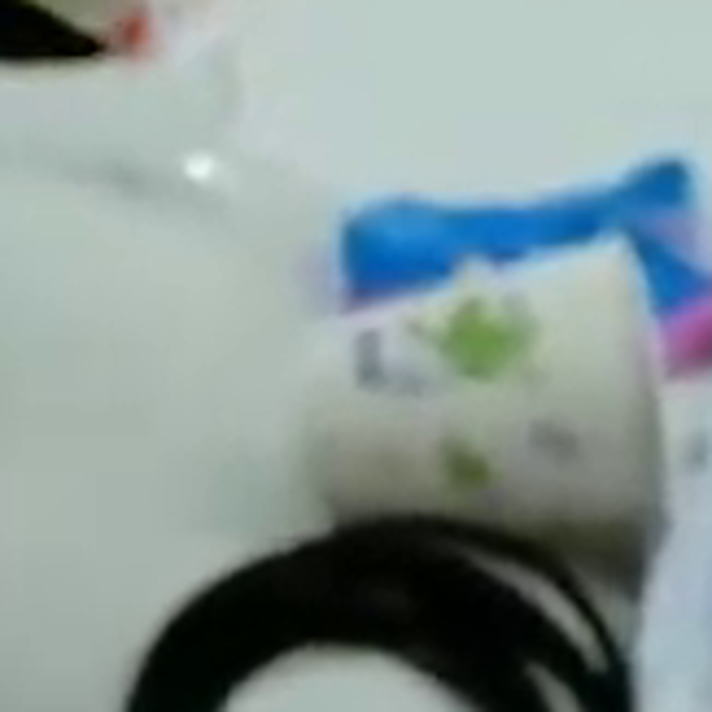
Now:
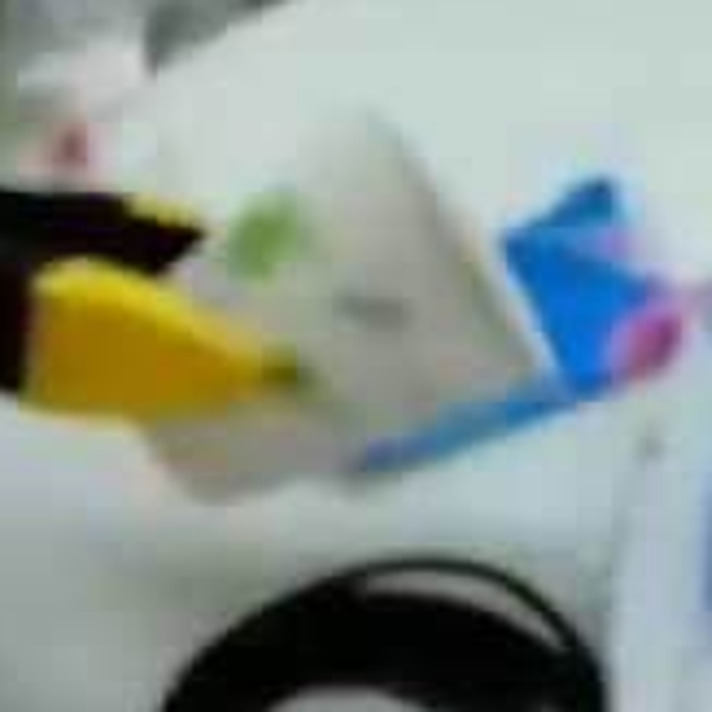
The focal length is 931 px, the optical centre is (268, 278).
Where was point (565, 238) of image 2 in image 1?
[633, 216]
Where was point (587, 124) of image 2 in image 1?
[645, 106]
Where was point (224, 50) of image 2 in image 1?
out of view
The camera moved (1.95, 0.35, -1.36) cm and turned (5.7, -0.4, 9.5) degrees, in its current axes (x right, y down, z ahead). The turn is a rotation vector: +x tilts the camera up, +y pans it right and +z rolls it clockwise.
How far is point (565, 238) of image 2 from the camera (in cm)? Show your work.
Match in image 1: (633, 216)
Lens distortion: too large to triangulate
Depth by eye ≈ 31.2 cm
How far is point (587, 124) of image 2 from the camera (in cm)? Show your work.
Match in image 1: (645, 106)
Lens distortion: too large to triangulate
Depth by eye ≈ 47.0 cm
